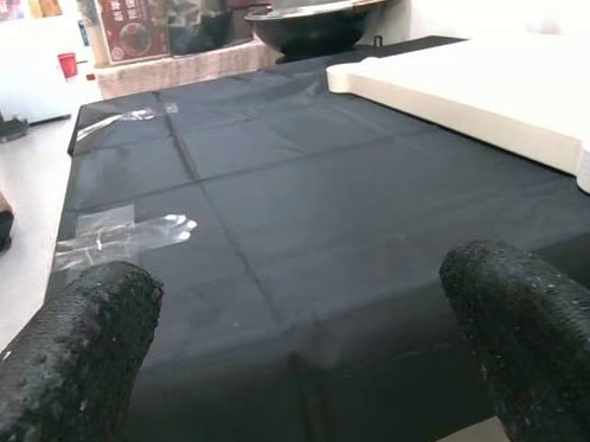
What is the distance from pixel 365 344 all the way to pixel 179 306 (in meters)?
0.128

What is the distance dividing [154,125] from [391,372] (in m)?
0.588

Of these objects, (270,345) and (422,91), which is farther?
(422,91)

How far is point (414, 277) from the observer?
325 millimetres

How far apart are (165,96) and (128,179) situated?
1.407 feet

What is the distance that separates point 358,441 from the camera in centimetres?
30.6

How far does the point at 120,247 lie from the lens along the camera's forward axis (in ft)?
1.354

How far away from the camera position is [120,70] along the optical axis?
4.585 ft

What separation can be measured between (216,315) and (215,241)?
101 mm

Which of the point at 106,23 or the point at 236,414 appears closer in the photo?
the point at 236,414

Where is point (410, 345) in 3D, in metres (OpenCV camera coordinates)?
(0.072, 0.077, 0.303)

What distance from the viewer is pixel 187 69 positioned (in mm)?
1455

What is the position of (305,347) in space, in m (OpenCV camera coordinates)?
(0.006, 0.076, 0.292)

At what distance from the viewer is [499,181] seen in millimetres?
440

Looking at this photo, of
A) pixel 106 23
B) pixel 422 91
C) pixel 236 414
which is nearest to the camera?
pixel 236 414

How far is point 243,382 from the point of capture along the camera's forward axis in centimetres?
28.1

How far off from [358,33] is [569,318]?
1.303 meters

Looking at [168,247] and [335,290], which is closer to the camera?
[335,290]

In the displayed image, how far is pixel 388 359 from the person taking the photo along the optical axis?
0.299 metres

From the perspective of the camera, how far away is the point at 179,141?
0.668m

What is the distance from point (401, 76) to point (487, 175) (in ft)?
0.945

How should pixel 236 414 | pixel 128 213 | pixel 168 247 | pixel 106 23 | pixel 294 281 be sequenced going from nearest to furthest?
pixel 236 414 < pixel 294 281 < pixel 168 247 < pixel 128 213 < pixel 106 23

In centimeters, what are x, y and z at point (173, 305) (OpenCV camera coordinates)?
(-8.4, 5.8, 33.0)
